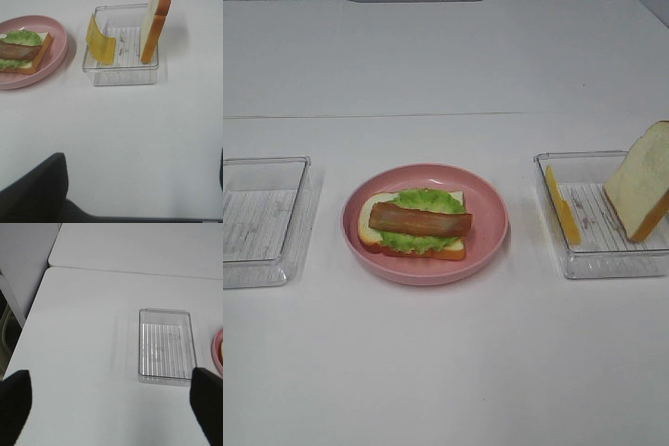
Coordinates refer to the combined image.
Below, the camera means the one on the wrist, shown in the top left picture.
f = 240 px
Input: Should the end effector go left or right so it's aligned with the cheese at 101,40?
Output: left
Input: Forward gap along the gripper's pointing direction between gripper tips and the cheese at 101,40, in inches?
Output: ~16.1 in
